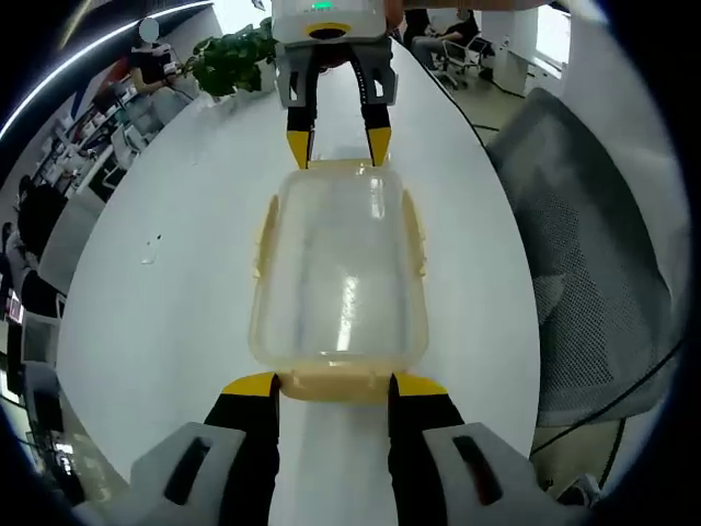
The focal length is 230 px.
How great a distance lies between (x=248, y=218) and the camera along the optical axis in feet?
1.026

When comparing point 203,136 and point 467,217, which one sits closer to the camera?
point 467,217

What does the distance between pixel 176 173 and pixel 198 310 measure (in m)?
0.409

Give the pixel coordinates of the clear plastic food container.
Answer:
(337, 269)

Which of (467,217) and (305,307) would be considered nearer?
(305,307)

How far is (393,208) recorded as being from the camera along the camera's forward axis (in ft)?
0.678

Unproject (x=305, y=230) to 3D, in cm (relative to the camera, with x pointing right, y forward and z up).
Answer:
(-3.6, 20.5, 3.1)

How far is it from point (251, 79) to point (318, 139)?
419 mm

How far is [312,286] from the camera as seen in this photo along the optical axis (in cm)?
18.8

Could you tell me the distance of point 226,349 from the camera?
231 millimetres

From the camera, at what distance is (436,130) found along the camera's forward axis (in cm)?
35.8

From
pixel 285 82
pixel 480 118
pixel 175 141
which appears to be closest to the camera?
pixel 285 82

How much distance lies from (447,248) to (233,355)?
27.2 centimetres

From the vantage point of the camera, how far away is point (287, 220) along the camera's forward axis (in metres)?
0.209

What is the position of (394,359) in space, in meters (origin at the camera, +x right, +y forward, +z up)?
(0.037, 0.162, -0.071)

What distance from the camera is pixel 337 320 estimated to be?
6.96 inches

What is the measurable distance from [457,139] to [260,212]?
36.0cm

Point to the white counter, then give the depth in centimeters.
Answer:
(175, 285), 28.1 centimeters

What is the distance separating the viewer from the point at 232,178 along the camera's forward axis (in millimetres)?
367
